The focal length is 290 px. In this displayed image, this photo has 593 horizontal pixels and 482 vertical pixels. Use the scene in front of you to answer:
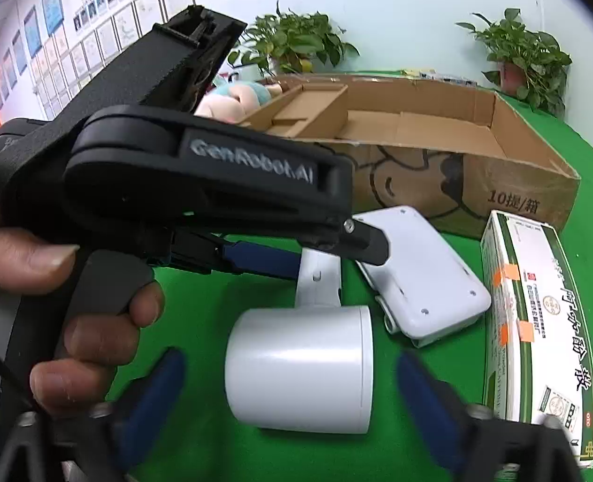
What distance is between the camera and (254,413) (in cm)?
9.3

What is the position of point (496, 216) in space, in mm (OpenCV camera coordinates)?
(130, -19, 154)

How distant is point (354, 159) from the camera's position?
18.3 centimetres

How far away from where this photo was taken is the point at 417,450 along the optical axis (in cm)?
9.1

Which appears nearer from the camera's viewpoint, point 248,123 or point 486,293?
point 486,293

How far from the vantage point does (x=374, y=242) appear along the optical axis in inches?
4.70

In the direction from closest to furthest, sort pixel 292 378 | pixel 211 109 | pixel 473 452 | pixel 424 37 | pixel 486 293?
pixel 473 452 < pixel 292 378 < pixel 486 293 < pixel 211 109 < pixel 424 37

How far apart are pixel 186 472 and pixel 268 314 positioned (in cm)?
8.8

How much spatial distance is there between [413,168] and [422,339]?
108mm

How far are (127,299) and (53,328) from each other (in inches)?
1.35

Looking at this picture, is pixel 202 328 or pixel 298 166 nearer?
pixel 298 166

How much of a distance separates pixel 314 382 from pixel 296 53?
38.84 inches

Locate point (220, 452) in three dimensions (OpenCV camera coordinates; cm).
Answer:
(-3.4, 9.5, 10.2)

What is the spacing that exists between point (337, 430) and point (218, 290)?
118mm

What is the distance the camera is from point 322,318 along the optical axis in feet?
0.34

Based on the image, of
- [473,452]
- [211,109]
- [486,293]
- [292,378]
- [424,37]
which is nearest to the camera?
[473,452]

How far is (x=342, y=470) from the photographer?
3.58 inches

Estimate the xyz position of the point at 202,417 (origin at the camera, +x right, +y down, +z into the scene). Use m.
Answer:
(-0.046, 0.085, 0.116)

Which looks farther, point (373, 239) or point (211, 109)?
point (211, 109)

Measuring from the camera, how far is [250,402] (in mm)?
92

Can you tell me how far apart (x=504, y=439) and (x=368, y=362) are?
0.05 meters

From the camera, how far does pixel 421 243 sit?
15.6 centimetres

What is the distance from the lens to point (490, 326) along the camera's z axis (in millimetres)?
120
